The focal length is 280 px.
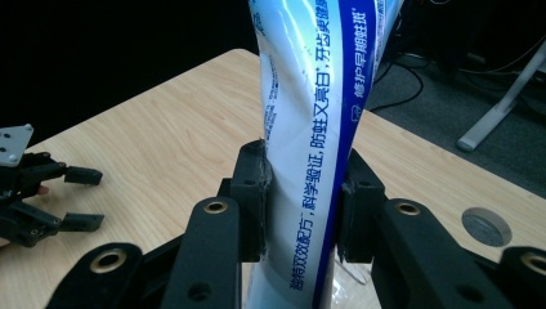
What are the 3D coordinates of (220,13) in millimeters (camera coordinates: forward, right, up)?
(754, -140, 381)

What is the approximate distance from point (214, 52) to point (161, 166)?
0.510 m

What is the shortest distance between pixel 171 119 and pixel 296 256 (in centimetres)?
43.2

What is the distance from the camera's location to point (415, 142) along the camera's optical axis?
1.330ft

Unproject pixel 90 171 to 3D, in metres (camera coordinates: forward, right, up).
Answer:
(0.366, -0.239, -0.023)

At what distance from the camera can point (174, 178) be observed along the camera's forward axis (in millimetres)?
384

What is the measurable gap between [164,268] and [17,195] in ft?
1.090

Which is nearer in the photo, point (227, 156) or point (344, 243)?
point (344, 243)

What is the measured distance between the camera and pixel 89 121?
0.475 m

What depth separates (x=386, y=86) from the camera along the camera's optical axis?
151.3cm

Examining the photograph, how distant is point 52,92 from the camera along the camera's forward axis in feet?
2.042

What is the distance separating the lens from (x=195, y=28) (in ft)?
2.407

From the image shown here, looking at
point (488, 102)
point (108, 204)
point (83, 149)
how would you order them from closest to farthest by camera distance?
point (108, 204) → point (83, 149) → point (488, 102)

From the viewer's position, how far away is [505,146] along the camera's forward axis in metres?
1.201

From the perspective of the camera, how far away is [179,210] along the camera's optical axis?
350 millimetres

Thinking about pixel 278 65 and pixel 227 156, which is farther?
pixel 227 156

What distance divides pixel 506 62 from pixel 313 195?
1.911 m
